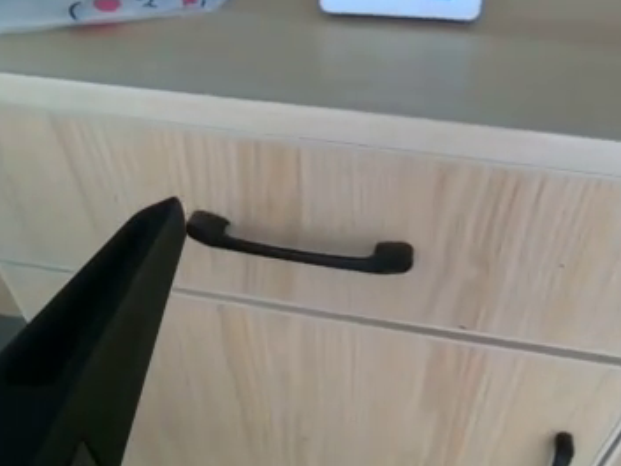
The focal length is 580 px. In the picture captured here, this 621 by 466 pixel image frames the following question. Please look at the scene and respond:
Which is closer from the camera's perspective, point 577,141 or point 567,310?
point 577,141

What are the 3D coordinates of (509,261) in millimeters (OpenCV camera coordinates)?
(110, 16, 308)

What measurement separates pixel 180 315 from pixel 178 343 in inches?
1.42

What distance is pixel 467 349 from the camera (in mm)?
367

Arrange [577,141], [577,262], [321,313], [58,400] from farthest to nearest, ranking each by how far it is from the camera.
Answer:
[321,313]
[577,262]
[577,141]
[58,400]

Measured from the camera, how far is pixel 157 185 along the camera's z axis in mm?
326

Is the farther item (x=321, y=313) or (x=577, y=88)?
(x=321, y=313)

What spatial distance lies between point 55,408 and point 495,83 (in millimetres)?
264

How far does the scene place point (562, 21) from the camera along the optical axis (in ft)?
1.117

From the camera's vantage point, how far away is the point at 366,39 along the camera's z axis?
1.060 ft

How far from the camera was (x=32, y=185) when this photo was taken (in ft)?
1.148

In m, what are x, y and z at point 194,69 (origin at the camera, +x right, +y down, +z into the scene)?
(-0.058, -0.083, 0.299)

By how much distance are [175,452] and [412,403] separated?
269 millimetres

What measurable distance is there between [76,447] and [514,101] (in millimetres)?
252

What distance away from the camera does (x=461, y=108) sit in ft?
0.878

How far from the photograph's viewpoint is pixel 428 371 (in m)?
0.393

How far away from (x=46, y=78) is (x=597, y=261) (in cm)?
29.6

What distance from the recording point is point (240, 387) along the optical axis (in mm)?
461

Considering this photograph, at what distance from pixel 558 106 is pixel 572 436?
10.60 inches

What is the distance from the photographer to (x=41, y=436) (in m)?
0.070

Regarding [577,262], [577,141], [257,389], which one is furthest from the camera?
[257,389]

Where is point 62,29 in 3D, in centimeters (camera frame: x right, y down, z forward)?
(-13.8, -11.4, 33.6)

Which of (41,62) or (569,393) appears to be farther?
(569,393)
